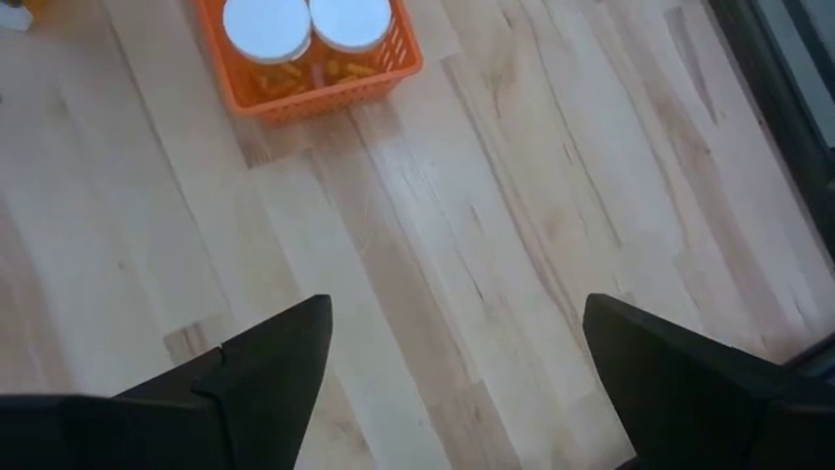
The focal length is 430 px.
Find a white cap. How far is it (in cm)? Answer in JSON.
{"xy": [265, 24], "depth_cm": 22.4}
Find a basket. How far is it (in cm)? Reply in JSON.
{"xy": [279, 103], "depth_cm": 23.3}
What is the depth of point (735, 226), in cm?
33.9
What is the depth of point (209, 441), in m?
0.056
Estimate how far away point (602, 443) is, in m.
0.301
